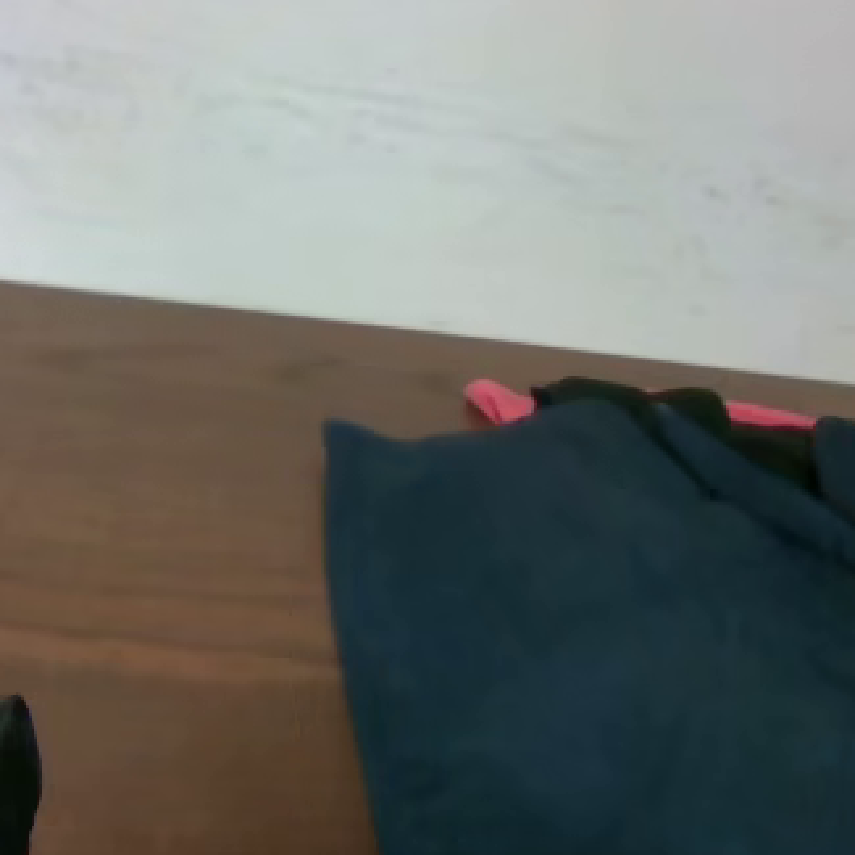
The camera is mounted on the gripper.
How long is a straight line from the fingertips to the navy fabric at 643,630?
=> Approximately 275 mm
